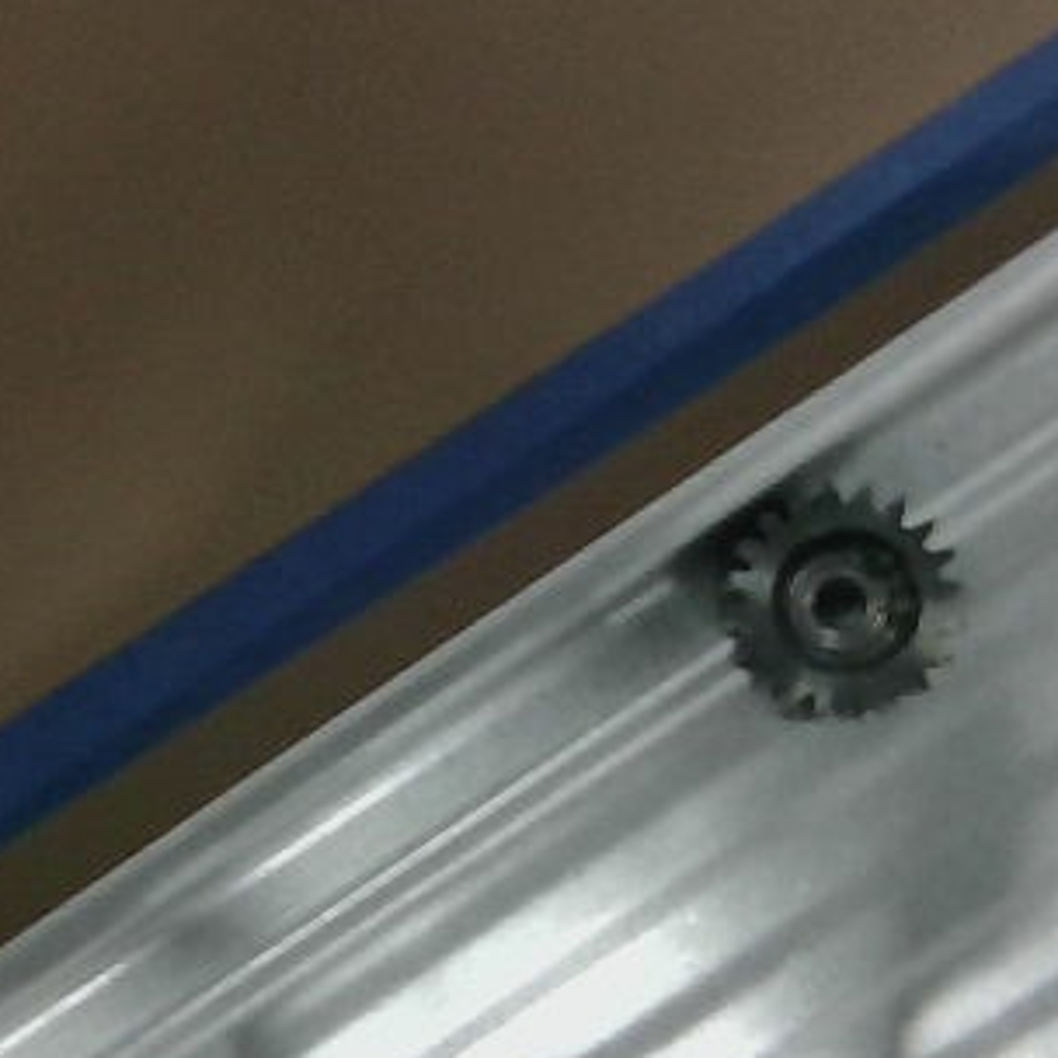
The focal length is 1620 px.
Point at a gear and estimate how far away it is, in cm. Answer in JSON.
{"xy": [837, 586], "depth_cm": 14.7}
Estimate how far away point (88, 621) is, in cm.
15.8
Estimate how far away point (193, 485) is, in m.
0.157
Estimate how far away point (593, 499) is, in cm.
15.8
